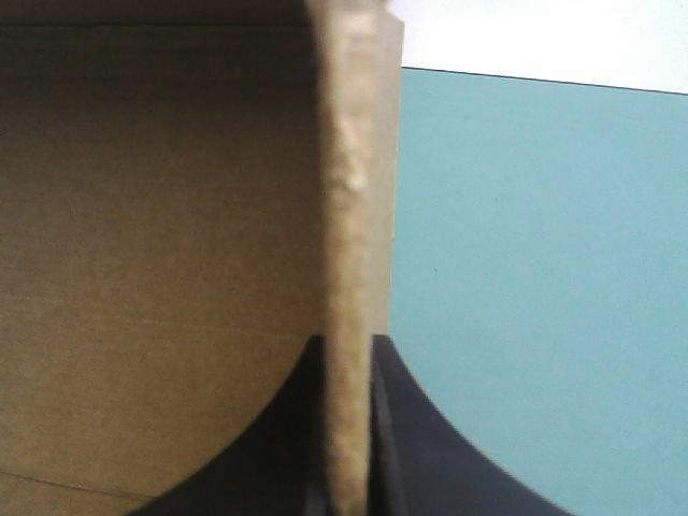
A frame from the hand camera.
**Depth-wise, the spot at pixel (414, 72) or the spot at pixel (294, 178): which comes first? Use a full sentence.**
Out of the spot at pixel (414, 72) and the spot at pixel (294, 178), closest to the camera is the spot at pixel (294, 178).

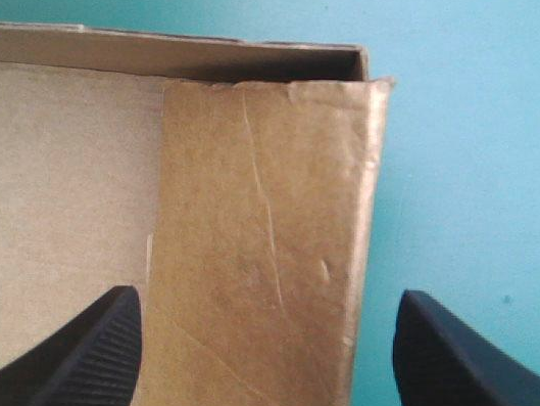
**Depth-wise, the spot at pixel (90, 323) or the spot at pixel (433, 269): which comes first? Use a full sentence.**
Out of the spot at pixel (90, 323) and the spot at pixel (433, 269), closest to the camera is the spot at pixel (90, 323).

